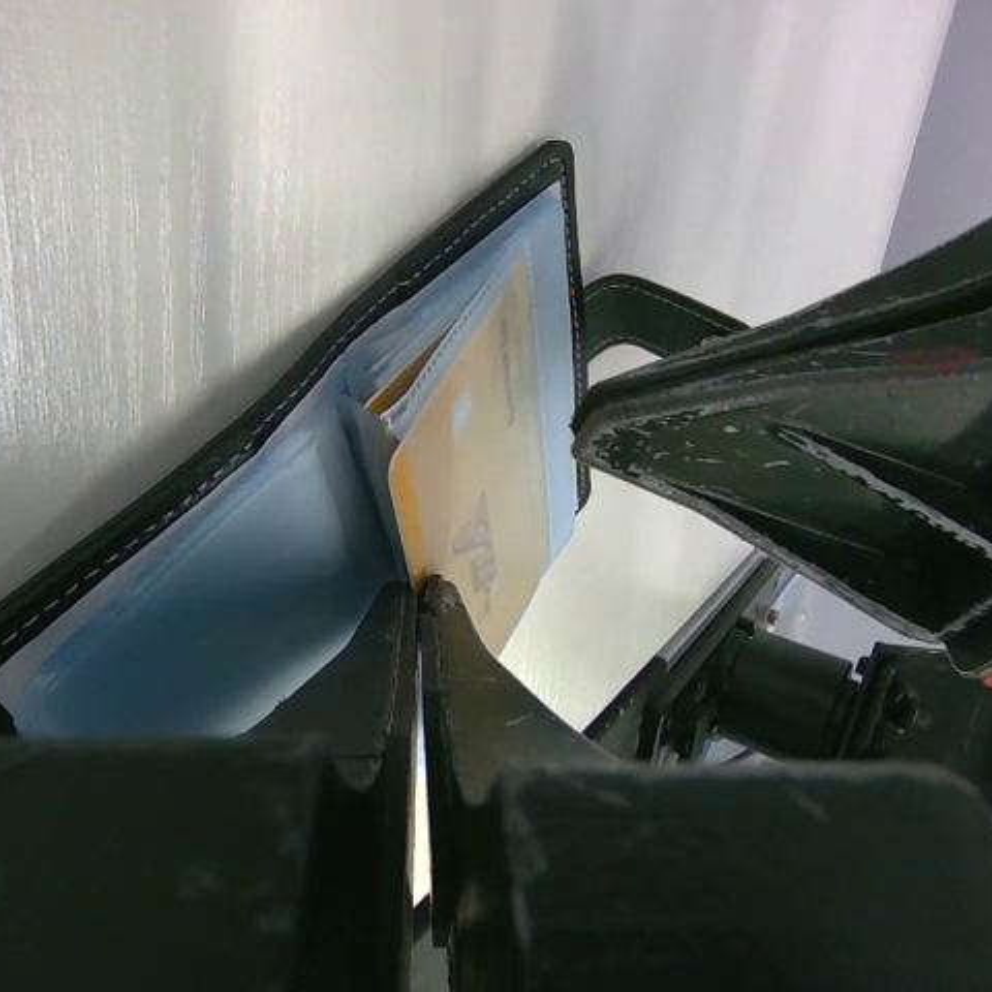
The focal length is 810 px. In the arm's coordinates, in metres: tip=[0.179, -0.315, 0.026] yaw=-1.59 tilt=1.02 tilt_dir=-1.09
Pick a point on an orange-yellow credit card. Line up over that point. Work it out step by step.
Orange-yellow credit card: at (468, 476)
Going straight down, the gripper lands at: (354, 575)
Offset right in the image: about 0.016 m
Offset up in the image: about 0.019 m
Image right, in the arm's axes = (cos(yaw), sin(yaw)) = (cos(-1.59), sin(-1.59)) = (-0.019, -1.000)
Image up, in the arm's axes = (-sin(yaw), cos(yaw)) = (1.000, -0.019)
Move = offset right * image right + offset up * image up = 0.016 * (-0.019, -1.000) + 0.019 * (1.000, -0.019) = (0.019, -0.016) m
Target = tip + move = (0.179, -0.315) + (0.019, -0.016) = (0.198, -0.331) m
Length of the move = sqrt(0.019^2 + (-0.016)^2) = 0.025 m
Already lined up (within 0.02 m)? 0.025 >= 0.02, so no
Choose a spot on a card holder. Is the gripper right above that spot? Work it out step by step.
Card holder: at (224, 587)
Going straight down, the gripper lands at: (354, 575)
Offset right in the image: about -0.036 m
Offset up in the image: about 0.018 m
Image right, in the arm's axes = (cos(yaw), sin(yaw)) = (cos(-1.59), sin(-1.59)) = (-0.019, -1.000)
Image up, in the arm's axes = (-sin(yaw), cos(yaw)) = (1.000, -0.019)
Move = offset right * image right + offset up * image up = -0.036 * (-0.019, -1.000) + 0.018 * (1.000, -0.019) = (0.019, 0.036) m
Target = tip + move = (0.179, -0.315) + (0.019, 0.036) = (0.198, -0.279) m
Length of the move = sqrt(0.019^2 + 0.036^2) = 0.041 m
Lined up (within 0.02 m)? 0.041 >= 0.02, so no
